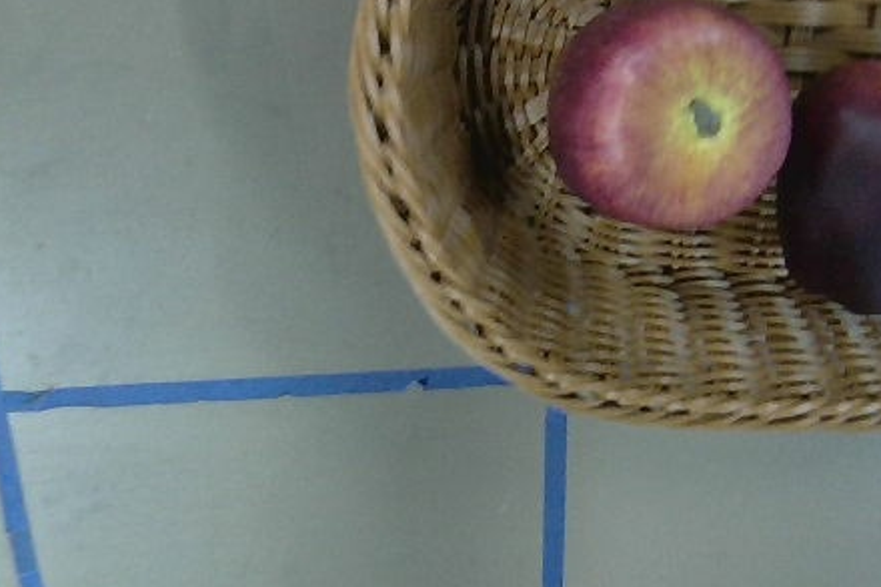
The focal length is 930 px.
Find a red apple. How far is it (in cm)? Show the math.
Position in the image: (671, 87)
Edge pixels: (549, 113), (789, 113)
Size in the image = 789 - 549 = 240 px
Real size ~ 7.3 cm
Distance from the camera = focal length * real size / size in the image = 930 * 7.3 / 240 = 28.3 cm
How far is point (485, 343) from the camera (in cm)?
31.2
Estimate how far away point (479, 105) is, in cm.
34.6
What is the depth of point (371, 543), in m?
0.42
